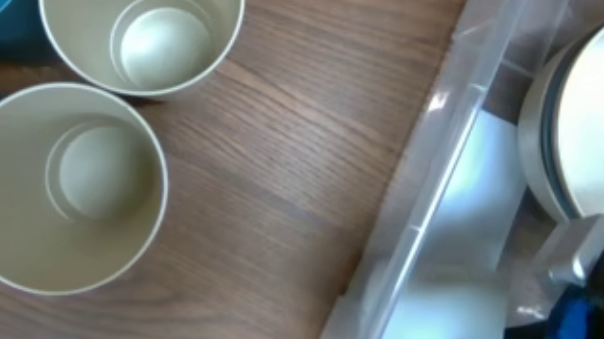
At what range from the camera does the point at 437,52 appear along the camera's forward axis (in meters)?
0.460

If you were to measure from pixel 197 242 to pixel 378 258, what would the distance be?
0.411ft

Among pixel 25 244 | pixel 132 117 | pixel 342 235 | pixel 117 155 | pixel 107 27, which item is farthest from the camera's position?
pixel 342 235

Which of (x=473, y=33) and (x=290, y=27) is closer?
(x=473, y=33)

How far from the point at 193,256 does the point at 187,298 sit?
29 millimetres

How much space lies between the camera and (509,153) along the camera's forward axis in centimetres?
46.4

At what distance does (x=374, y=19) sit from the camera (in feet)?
1.484

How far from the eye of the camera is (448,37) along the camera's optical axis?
1.511 feet

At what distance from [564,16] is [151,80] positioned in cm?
31.3

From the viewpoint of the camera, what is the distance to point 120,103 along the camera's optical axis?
0.266 meters

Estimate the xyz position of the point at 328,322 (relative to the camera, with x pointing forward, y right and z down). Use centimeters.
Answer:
(44.6, 1.8, 10.6)

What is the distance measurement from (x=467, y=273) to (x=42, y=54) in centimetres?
33.6

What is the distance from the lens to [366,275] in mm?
427

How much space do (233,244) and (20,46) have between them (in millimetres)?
194

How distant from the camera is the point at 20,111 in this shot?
0.912 ft

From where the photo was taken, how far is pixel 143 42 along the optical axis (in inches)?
16.91

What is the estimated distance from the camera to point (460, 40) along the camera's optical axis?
439 mm

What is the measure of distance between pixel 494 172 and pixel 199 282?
0.228 meters

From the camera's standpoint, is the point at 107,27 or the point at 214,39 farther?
the point at 214,39

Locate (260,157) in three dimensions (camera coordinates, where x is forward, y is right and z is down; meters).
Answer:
(0.443, -0.030, -0.010)

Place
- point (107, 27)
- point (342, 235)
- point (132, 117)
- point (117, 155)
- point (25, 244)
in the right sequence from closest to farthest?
point (132, 117)
point (25, 244)
point (107, 27)
point (117, 155)
point (342, 235)

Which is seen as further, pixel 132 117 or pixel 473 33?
pixel 473 33

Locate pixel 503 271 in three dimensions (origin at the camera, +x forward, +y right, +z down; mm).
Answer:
(468, 148, 74)
